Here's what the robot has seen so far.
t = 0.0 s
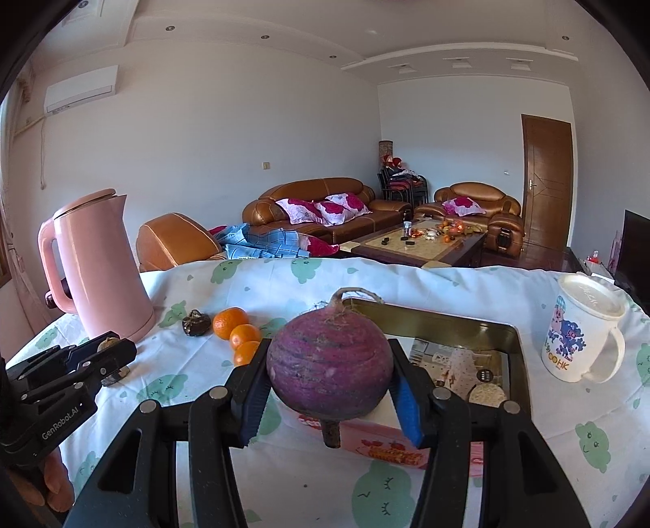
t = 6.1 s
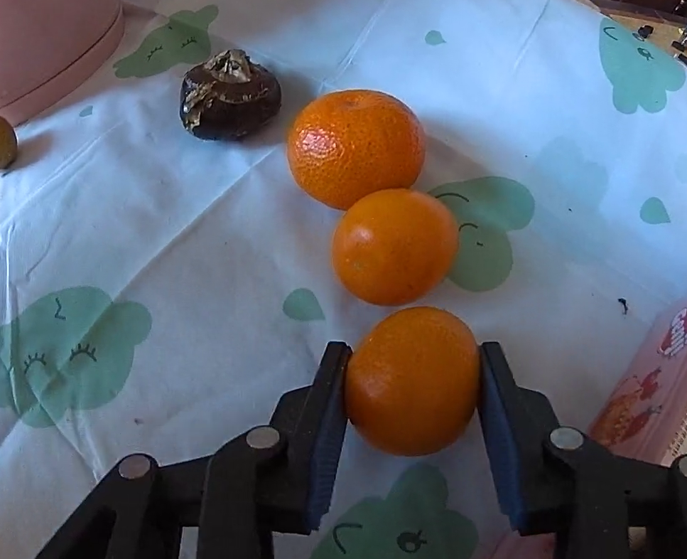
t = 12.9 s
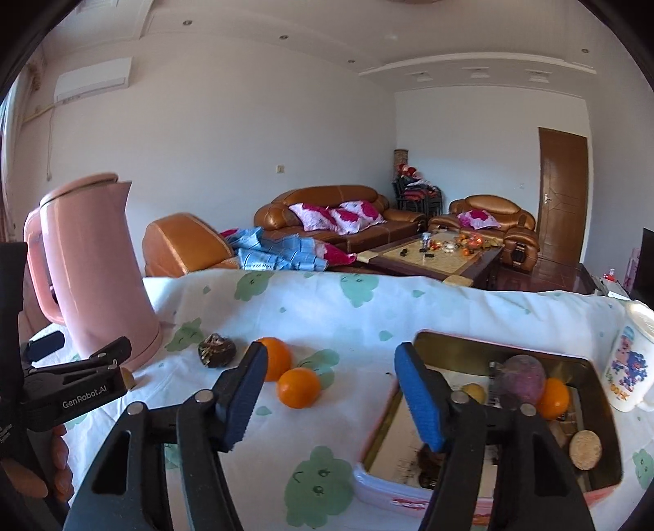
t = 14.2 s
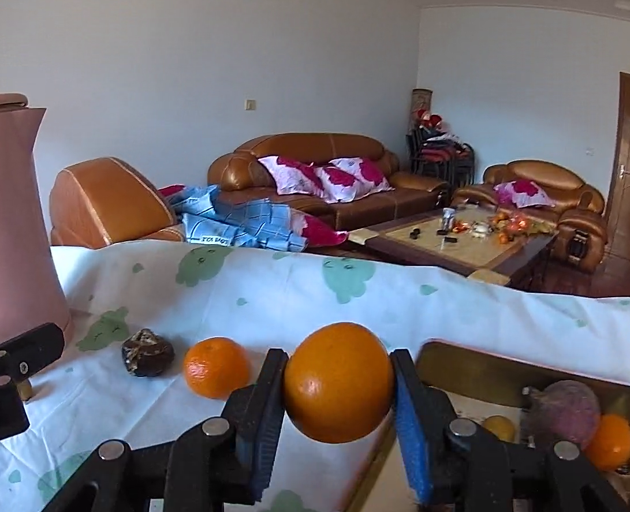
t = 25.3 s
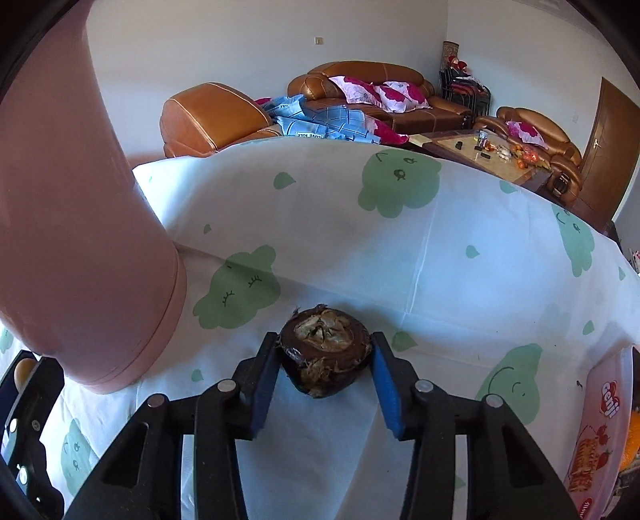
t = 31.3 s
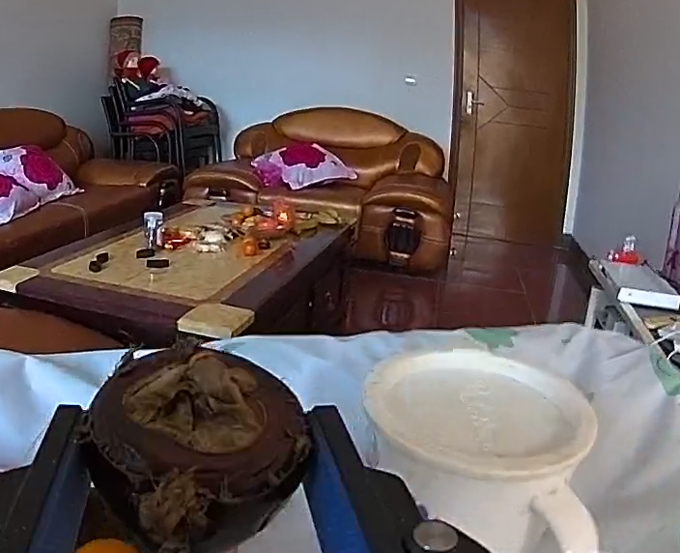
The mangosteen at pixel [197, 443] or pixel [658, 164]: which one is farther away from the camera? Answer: Pixel [658, 164].
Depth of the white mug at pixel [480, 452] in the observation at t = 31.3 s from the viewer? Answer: Approx. 21 cm.
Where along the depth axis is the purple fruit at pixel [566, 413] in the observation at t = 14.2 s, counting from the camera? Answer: Approx. 15 cm.
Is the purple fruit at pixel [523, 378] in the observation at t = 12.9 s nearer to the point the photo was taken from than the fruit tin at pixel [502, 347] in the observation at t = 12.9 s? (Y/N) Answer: Y.
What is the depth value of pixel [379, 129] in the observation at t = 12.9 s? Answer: Approx. 364 cm.
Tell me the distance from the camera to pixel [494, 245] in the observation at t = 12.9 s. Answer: Approx. 188 cm.
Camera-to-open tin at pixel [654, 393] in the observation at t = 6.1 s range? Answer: Approx. 10 cm.
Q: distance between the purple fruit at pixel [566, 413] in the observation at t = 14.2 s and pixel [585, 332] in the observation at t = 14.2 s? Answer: Approx. 11 cm.
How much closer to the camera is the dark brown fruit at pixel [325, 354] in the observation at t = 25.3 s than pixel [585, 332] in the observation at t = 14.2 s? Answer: 13 cm.
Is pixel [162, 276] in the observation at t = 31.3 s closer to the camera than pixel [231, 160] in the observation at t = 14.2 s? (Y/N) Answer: Y.
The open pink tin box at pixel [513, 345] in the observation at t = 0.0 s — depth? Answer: Approx. 20 cm.
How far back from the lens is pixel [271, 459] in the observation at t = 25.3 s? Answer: Approx. 9 cm.
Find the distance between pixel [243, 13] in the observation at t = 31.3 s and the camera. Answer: Approx. 405 cm.
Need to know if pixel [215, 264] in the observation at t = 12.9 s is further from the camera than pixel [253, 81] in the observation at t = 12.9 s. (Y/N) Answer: N.
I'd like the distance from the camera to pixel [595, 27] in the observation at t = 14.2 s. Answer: Approx. 240 cm.
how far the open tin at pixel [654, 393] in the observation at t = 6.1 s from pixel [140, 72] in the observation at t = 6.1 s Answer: Approx. 25 cm.
